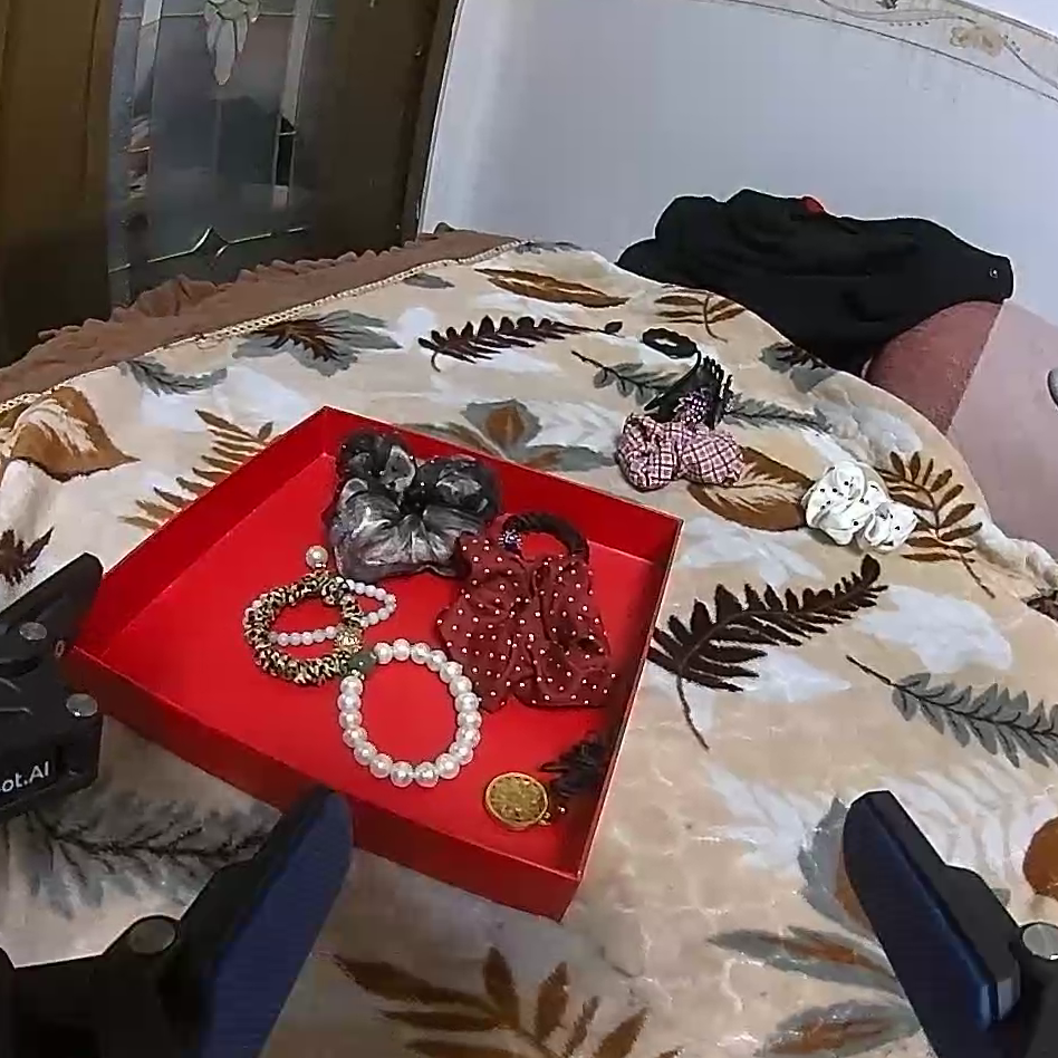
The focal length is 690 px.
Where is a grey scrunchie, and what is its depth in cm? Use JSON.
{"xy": [403, 505], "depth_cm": 33.6}
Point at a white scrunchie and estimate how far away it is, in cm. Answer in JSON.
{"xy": [855, 505], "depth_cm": 46.4}
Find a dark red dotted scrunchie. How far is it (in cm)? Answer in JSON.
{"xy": [537, 633], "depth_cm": 31.0}
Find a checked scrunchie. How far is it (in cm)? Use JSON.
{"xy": [676, 453], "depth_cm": 46.7}
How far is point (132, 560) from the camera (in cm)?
25.9
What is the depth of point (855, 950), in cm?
24.7
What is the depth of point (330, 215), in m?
0.940
